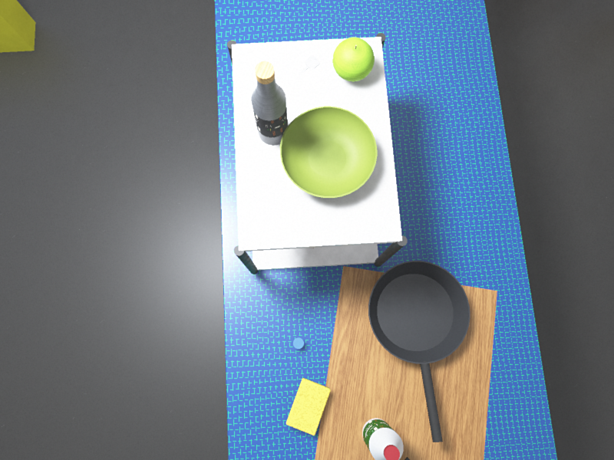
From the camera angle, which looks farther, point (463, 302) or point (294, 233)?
point (463, 302)

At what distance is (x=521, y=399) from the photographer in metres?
1.15

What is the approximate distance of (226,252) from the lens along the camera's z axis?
121.7 centimetres

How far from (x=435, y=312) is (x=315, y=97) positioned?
59.0 centimetres

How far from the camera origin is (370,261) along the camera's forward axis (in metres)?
1.20

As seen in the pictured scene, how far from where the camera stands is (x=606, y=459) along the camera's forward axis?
1.76 metres

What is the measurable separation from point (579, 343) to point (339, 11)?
1478mm

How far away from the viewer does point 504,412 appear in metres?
1.15

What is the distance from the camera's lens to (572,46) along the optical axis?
2.10 meters

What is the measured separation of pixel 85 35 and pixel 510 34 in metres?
1.82

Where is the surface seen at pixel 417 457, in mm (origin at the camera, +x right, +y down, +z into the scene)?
(253, 523, 1123)

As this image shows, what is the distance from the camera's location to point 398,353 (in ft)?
3.74

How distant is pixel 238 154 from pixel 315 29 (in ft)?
1.93

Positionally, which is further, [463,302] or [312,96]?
[463,302]

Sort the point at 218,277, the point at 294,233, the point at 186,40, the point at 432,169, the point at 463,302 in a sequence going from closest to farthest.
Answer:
the point at 294,233, the point at 463,302, the point at 432,169, the point at 218,277, the point at 186,40

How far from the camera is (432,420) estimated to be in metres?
1.08

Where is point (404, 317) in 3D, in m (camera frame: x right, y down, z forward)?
(0.237, 0.211, 1.185)

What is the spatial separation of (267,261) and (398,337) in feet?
1.20

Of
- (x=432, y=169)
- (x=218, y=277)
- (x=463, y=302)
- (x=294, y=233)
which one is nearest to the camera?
(x=294, y=233)

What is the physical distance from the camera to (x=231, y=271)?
3.963 ft

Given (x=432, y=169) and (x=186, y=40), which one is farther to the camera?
(x=186, y=40)

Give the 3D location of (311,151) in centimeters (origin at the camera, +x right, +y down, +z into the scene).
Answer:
(1.0, -15.4, 95.4)

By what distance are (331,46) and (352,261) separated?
49.9cm
